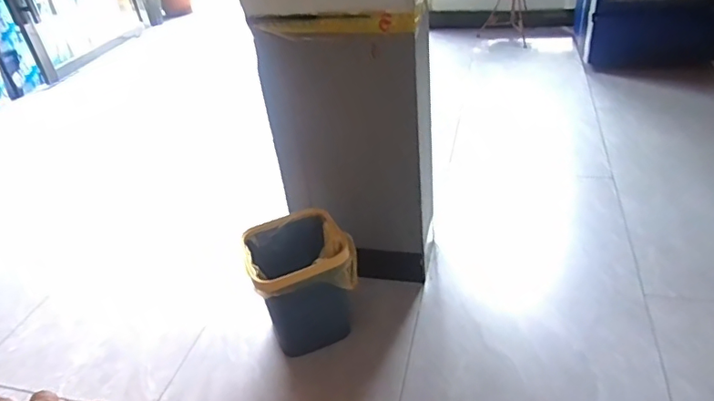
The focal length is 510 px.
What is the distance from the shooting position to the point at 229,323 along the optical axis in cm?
144.8

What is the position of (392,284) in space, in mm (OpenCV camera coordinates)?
(100, 239, 1455)

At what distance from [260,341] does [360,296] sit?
0.964 ft

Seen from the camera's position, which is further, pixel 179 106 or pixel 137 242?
pixel 179 106

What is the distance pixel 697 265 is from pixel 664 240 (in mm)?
110

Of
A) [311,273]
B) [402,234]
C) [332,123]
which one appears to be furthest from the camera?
[402,234]

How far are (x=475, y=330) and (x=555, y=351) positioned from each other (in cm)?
19.7

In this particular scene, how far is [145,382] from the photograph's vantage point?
1.316 meters

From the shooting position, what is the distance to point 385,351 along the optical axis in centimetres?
131.0

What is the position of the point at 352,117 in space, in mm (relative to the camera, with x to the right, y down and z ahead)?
(-10, -203, 1246)

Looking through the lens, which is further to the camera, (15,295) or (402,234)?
(15,295)

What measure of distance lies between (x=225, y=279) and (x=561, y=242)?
1090 millimetres

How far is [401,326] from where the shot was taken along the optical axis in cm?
137.6

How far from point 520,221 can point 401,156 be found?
1071 mm

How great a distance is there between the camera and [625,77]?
7.844 feet

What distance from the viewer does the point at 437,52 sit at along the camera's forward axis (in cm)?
265.9

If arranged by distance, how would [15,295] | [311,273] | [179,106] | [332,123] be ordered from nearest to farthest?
[311,273] → [332,123] → [15,295] → [179,106]

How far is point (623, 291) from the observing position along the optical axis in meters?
1.393

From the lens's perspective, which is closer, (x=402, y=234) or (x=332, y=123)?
(x=332, y=123)

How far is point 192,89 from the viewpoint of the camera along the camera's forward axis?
8.545 ft

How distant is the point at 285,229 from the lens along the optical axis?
4.375 feet

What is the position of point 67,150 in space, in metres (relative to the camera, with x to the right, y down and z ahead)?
(-1.297, -0.223, 2.297)

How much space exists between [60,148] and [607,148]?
2321 millimetres
